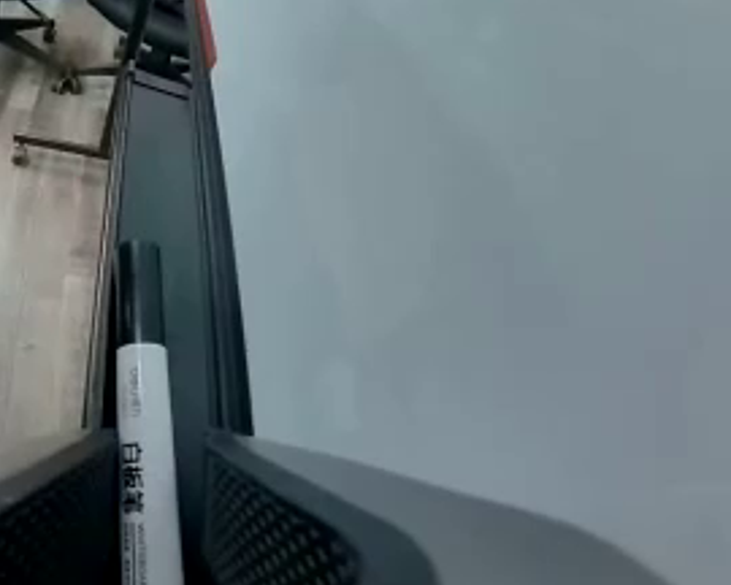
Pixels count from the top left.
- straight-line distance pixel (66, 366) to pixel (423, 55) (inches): 43.0
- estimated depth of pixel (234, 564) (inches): 3.6
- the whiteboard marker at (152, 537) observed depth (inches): 3.8
